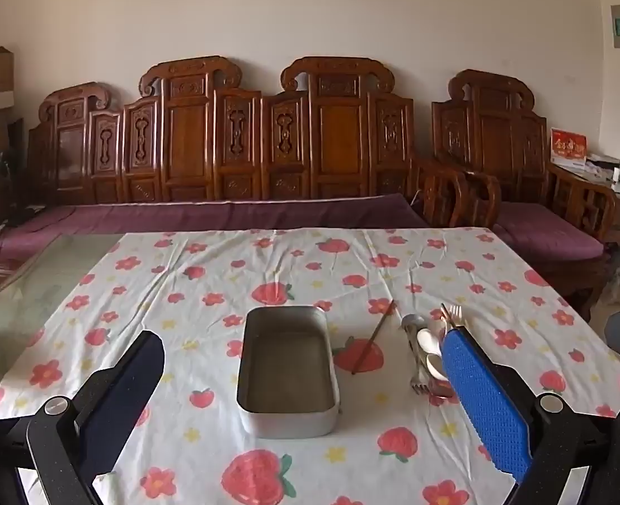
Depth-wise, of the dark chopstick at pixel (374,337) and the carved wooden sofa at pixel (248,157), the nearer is the dark chopstick.
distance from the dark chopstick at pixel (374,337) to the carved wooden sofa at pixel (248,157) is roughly 116.6 centimetres
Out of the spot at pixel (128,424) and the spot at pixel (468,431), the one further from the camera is the spot at pixel (468,431).
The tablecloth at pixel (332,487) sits 31.7 centimetres from the camera.
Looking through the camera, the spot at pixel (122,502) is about 26.7 centimetres away.
